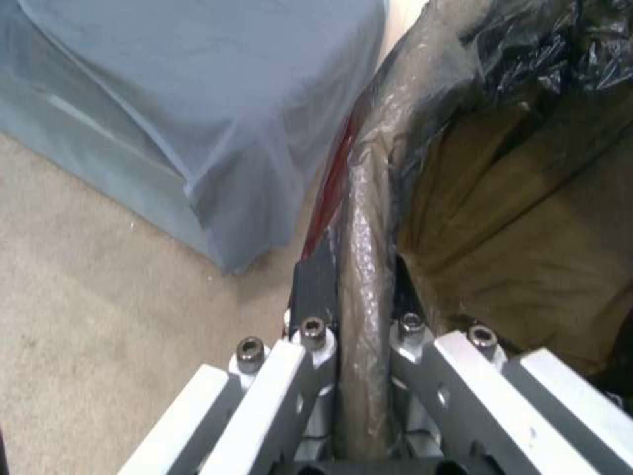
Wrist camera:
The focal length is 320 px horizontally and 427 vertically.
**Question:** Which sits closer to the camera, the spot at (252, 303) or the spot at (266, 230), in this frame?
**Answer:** the spot at (266, 230)

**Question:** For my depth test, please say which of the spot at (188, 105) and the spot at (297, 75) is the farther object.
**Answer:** the spot at (297, 75)

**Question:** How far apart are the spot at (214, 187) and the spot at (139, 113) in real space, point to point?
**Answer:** approximately 12.7 centimetres

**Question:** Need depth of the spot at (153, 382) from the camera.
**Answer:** approximately 49.7 centimetres

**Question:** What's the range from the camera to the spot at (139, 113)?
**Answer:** approximately 42.3 centimetres

